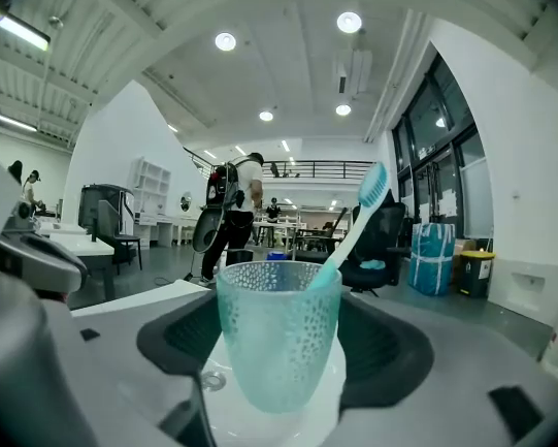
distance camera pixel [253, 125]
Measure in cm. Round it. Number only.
601

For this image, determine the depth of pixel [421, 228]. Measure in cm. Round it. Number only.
156

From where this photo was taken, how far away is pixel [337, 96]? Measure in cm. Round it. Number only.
415

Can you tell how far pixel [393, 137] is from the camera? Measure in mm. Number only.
4148

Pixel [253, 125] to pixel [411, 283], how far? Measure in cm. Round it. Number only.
730

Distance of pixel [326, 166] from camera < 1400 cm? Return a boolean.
true

